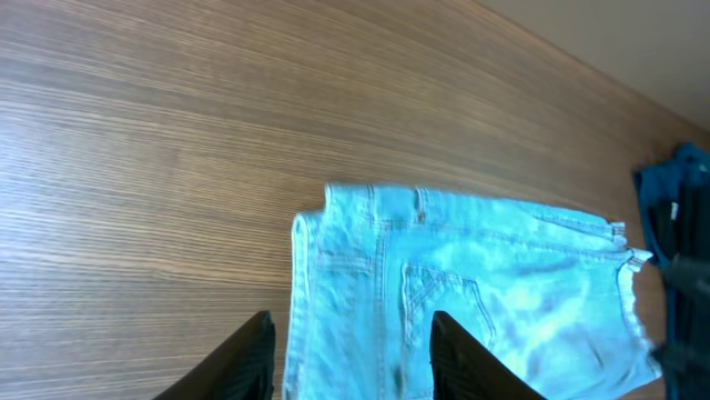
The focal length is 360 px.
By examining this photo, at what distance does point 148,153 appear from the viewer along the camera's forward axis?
10.82 inches

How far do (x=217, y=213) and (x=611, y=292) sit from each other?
559 mm

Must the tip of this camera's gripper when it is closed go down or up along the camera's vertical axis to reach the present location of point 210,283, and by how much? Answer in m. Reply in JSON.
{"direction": "down", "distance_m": 0.032}

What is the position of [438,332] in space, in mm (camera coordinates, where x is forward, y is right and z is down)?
(87, 20, 32)

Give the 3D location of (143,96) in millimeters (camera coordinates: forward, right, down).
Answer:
(278, -165, -82)

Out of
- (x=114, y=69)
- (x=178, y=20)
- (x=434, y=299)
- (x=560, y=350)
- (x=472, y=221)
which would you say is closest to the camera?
(x=114, y=69)

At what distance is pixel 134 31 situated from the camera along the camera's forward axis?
0.280 metres

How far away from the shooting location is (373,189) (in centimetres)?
35.6

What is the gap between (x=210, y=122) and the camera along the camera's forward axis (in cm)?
29.8

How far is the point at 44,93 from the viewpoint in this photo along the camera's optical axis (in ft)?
0.819

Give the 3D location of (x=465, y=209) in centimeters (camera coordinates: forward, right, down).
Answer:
(40.6, 12.4, 0.9)

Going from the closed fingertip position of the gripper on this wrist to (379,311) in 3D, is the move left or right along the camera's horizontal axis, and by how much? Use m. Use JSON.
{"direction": "right", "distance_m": 0.023}

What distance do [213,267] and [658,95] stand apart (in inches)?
31.40

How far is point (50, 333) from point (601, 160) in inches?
27.05

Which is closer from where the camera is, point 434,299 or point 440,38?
point 434,299

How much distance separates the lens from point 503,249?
1.395ft

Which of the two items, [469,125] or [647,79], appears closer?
[469,125]

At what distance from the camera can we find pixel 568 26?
1.637 feet

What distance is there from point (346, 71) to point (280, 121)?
0.092 meters

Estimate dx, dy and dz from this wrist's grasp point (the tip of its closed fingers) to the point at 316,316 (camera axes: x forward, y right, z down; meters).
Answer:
(0.213, -0.033, 0.065)

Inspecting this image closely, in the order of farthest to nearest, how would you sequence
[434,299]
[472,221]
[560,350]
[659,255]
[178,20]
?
[659,255] → [560,350] → [472,221] → [434,299] → [178,20]

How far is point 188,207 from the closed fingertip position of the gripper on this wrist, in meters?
0.231

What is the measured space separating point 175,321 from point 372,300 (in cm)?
16.2

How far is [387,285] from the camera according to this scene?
0.341 m

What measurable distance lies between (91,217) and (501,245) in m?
0.402

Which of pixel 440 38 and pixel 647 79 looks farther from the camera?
pixel 647 79

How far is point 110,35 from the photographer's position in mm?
272
